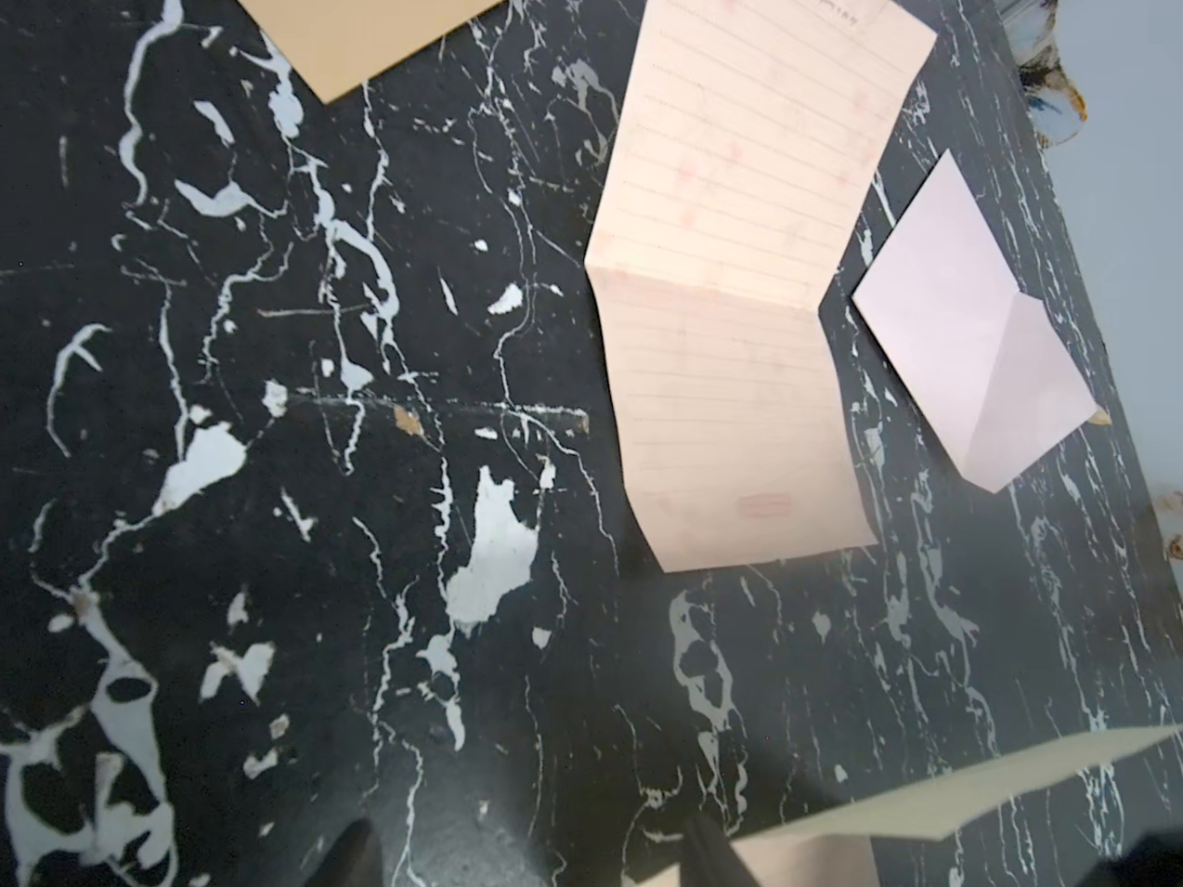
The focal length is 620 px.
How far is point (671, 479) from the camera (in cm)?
21.2
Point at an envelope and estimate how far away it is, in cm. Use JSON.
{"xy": [971, 344], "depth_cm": 37.7}
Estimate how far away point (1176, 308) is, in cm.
53.2
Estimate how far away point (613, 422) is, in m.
0.204
